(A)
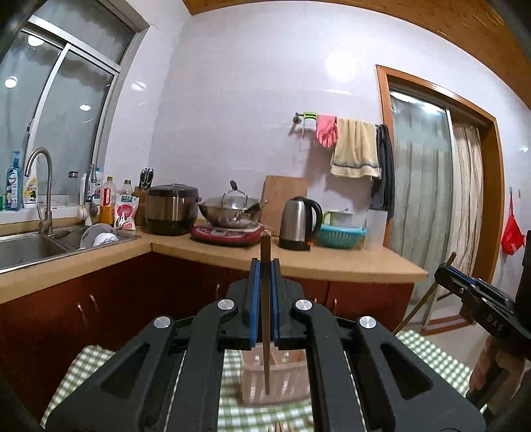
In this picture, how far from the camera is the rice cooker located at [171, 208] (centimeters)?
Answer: 88.8
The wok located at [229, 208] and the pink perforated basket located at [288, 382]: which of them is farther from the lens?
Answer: wok
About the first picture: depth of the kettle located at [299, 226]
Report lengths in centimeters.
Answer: 87.6
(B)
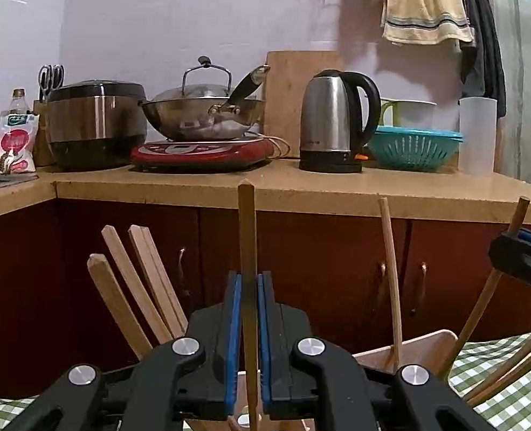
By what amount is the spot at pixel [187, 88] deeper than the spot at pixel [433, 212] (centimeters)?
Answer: 19.1
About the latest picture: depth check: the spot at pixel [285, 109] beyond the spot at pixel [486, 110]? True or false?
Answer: True.
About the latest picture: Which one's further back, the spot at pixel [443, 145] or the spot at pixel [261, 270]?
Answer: spot at pixel [443, 145]
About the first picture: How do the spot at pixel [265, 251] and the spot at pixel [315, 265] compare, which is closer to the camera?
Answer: spot at pixel [265, 251]
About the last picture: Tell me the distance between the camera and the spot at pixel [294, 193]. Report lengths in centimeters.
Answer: 52.7
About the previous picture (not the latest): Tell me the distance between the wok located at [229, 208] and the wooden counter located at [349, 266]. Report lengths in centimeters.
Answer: 54.0
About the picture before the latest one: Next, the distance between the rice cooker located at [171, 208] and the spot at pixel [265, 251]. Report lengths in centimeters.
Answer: 89.2
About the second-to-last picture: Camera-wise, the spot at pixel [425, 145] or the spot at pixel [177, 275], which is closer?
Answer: spot at pixel [177, 275]
